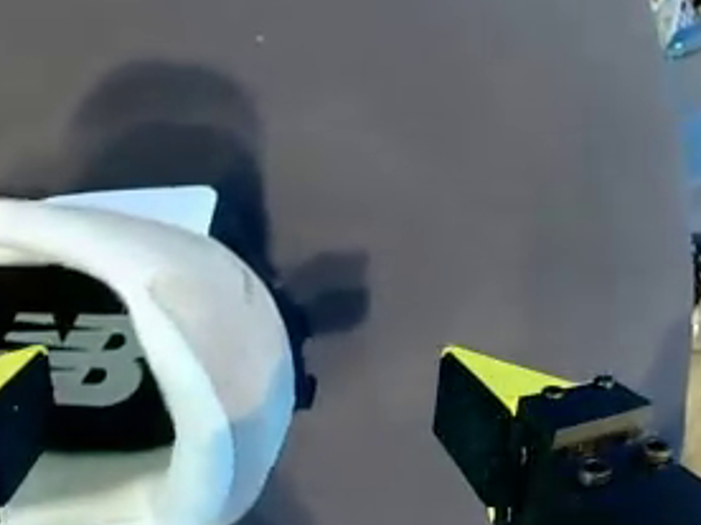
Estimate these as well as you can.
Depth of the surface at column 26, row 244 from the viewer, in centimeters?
9.8
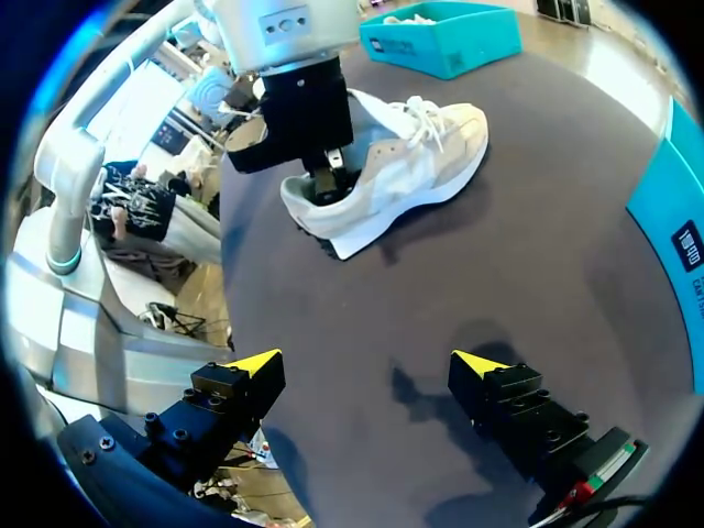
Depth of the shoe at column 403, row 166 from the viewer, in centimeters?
22.0
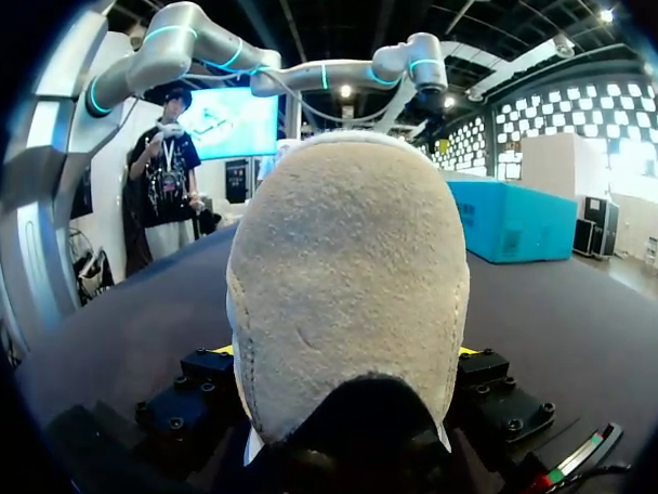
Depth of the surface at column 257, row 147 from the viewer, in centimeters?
167.6
